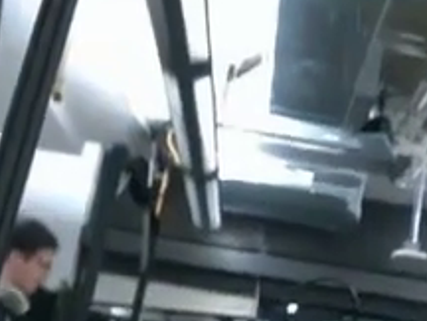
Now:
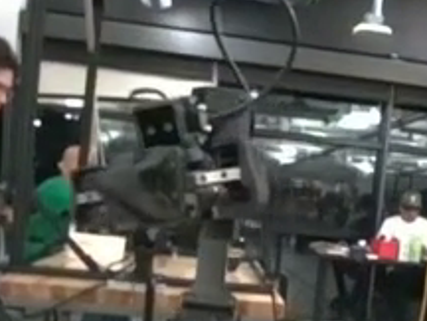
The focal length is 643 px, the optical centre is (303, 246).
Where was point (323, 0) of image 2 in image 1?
[362, 227]
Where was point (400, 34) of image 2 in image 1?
out of view
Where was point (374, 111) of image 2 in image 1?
out of view
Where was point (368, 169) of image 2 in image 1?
out of view
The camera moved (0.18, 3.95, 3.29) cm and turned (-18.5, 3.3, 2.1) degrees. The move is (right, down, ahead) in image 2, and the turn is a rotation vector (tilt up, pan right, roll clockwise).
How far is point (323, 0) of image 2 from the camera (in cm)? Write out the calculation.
In image 1: (362, 227)
Lens distortion: small
With the camera's turn undone = (362, 227) rotated by (18.5, -3.3, -2.1) degrees = (322, 8)
Shift in y = 8 - 0 = 8 px, too small to triangulate
Depth by eye ≈ 446.0 cm
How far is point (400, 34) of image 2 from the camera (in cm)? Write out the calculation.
In image 1: out of view, so can't triangulate
Depth by eye ≈ 451.8 cm
